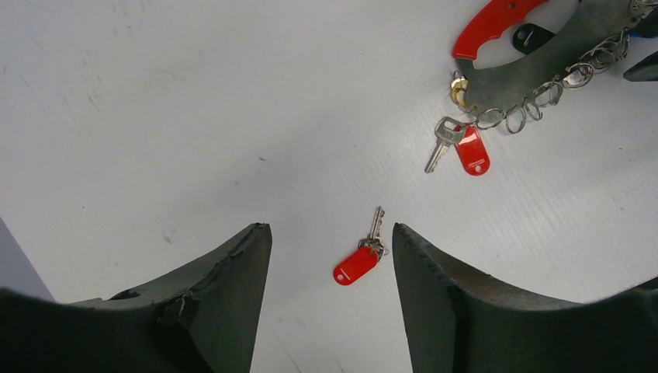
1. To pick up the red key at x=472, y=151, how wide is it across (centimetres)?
That'd be about 2.3 centimetres.
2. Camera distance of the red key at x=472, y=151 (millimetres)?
Somewhere near 300 millimetres.
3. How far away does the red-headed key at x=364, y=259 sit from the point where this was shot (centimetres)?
32.2 centimetres, roughly.
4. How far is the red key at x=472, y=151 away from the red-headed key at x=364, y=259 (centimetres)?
Somewhere around 14.0 centimetres.
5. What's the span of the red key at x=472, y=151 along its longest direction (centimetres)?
That's around 3.9 centimetres.
